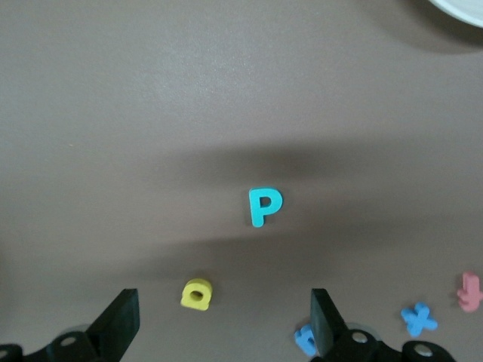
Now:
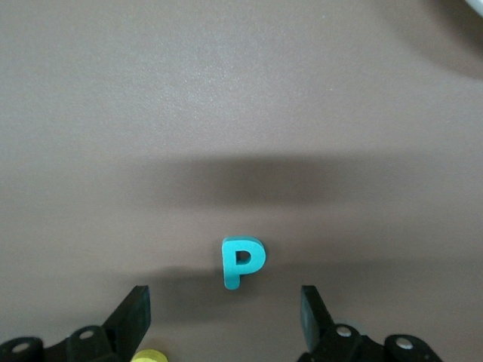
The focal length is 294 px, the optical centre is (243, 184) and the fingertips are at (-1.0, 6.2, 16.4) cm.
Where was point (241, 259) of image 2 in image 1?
[264, 204]
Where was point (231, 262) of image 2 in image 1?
[256, 206]
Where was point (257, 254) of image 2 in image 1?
[276, 199]
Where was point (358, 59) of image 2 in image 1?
[345, 44]
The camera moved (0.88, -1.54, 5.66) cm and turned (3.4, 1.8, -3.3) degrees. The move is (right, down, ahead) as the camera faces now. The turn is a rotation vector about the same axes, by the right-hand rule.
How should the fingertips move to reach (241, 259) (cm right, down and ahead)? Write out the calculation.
Same point in image 1: (264, 204)
Lens distortion: small
Corrected for the turn = (264, 204) rotated by (-3.4, -1.8, 3.3) degrees = (253, 222)
Parallax in y = 222 - 259 = -37 px
Pixels from centre = 222 - 184 = 38 px
Depth = (focal length × move down - pixels from centre × move ahead) / parallax = (294 × (-1.54) - 38 × 5.66) / (-37) = (-452.76 - 215.08) / (-37) = -667.84 / (-37) = 18.0 cm
Right of the camera = (x - centre x) × depth / focal length = (241 - 243) × 18.0 / 294 = -0.1 cm
Down from the camera = (y - centre y) × depth / focal length = (259 - 184) × 18.0 / 294 = 4.6 cm
Offset = (right, down, depth) - fingertips = (-0.1, 4.6, 18.0) - (-1.0, 6.2, 16.4) = (0.9, -1.6, 1.6) cm
Between the fingers? no
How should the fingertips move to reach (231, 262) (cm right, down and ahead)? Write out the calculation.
Same point in image 1: (256, 206)
Lens distortion: small
Corrected for the turn = (256, 206) rotated by (-3.4, -1.8, 3.3) degrees = (245, 224)
Parallax in y = 224 - 262 = -38 px
Pixels from centre = 224 - 184 = 40 px
Depth = (focal length × move down - pixels from centre × move ahead) / parallax = (294 × (-1.54) - 40 × 5.66) / (-38) = (-452.76 - 226.4) / (-38) = -679.16 / (-38) = 17.9 cm
Right of the camera = (x - centre x) × depth / focal length = (231 - 243) × 17.9 / 294 = -0.7 cm
Down from the camera = (y - centre y) × depth / focal length = (262 - 184) × 17.9 / 294 = 4.7 cm
Offset = (right, down, depth) - fingertips = (-0.7, 4.7, 17.9) - (-1.0, 6.2, 16.4) = (0.3, -1.5, 1.5) cm
Between the fingers? no
